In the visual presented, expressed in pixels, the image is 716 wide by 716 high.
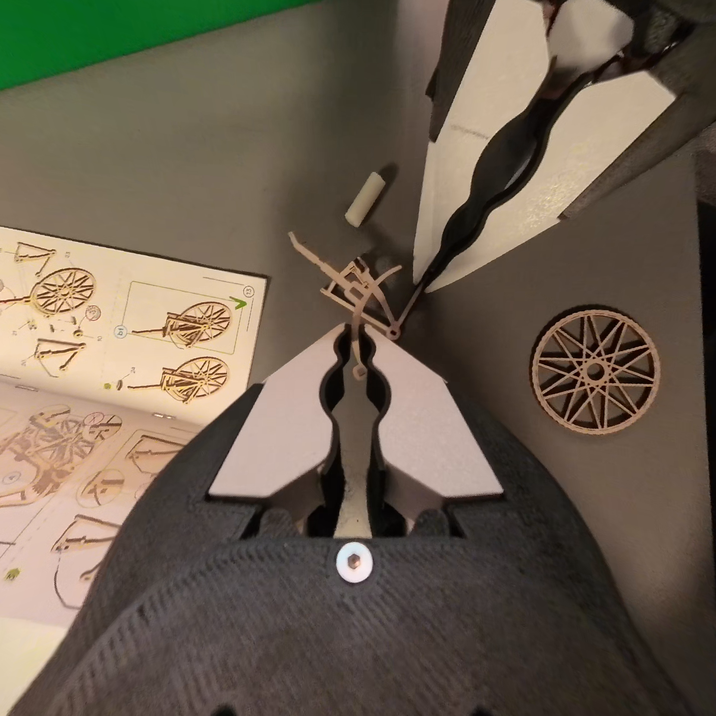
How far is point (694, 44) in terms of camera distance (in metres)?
0.084

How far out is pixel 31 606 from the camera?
11.0 centimetres

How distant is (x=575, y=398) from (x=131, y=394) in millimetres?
247

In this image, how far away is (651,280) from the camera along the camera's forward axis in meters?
0.162

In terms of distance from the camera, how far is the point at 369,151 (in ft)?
0.548

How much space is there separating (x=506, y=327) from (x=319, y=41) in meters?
0.189

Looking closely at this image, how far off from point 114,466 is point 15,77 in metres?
0.220

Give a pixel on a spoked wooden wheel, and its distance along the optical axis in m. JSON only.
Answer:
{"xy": [594, 371], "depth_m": 0.163}

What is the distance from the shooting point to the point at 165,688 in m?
0.038

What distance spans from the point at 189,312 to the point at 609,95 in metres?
0.198

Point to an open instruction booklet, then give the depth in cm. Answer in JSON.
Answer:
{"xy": [116, 310], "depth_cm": 17.1}

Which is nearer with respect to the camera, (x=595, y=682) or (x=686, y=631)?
(x=595, y=682)

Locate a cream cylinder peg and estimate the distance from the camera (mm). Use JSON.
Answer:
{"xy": [366, 197], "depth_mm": 160}

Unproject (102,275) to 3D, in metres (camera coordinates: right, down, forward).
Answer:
(-0.146, -0.047, 0.171)

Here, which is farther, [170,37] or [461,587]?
[170,37]

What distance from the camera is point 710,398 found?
172 mm

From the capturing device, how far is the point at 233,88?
0.553ft

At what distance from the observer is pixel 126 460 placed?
15.0 centimetres

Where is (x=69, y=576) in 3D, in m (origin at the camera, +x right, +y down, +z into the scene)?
(-0.112, 0.085, 0.117)

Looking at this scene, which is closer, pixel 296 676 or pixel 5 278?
pixel 296 676
